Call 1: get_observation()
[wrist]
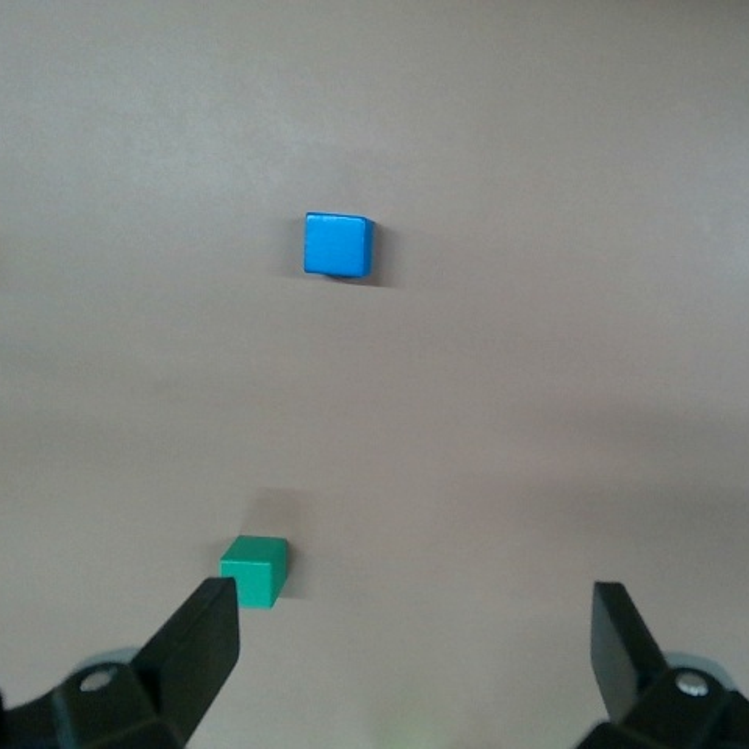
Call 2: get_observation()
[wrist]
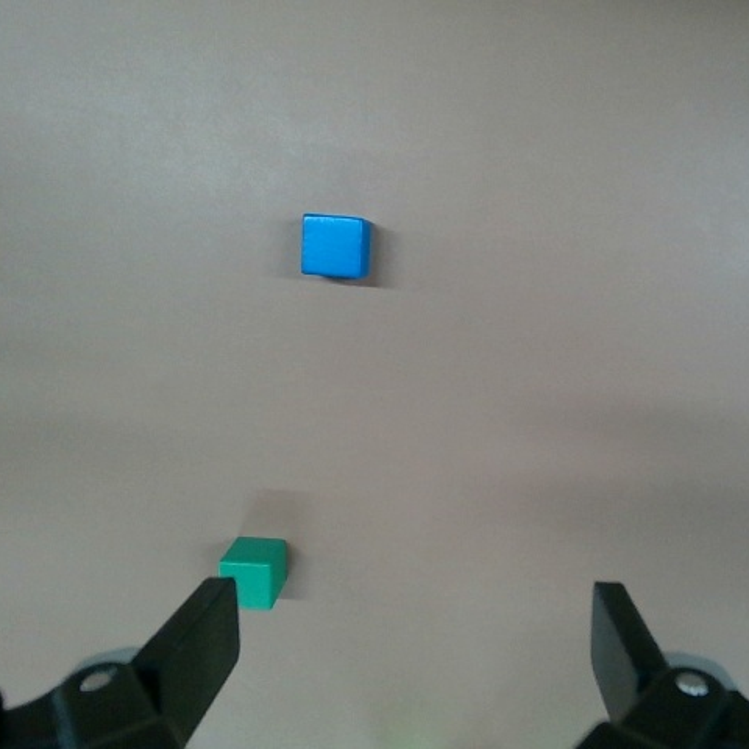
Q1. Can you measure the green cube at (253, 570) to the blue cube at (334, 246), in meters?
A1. About 0.309 meters

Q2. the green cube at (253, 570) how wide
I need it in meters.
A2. About 0.066 meters

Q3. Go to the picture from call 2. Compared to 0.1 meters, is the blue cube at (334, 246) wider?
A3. No

